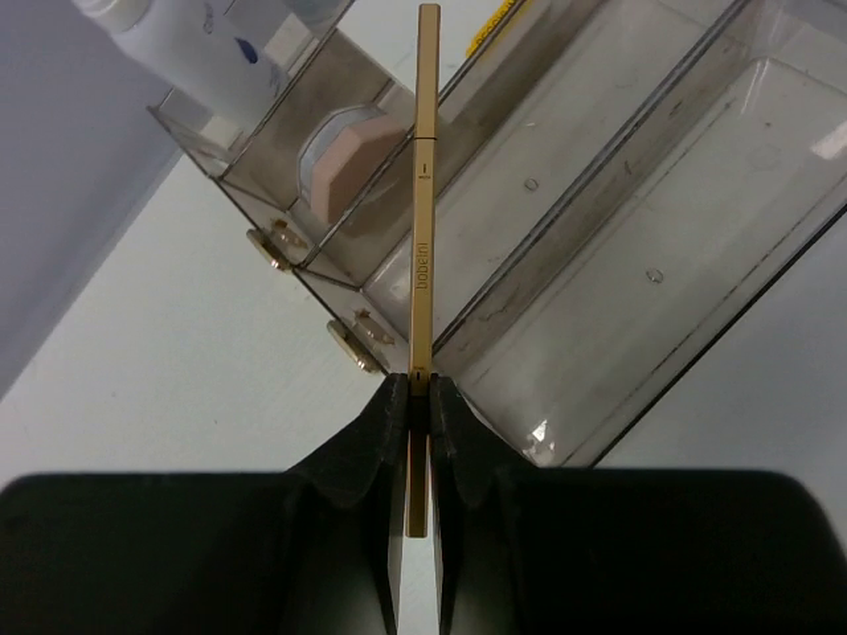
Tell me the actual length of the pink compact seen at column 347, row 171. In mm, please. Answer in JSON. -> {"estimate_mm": 60}
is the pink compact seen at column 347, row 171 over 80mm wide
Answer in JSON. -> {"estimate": false}
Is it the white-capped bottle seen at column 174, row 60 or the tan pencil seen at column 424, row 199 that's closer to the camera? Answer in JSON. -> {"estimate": "tan pencil"}
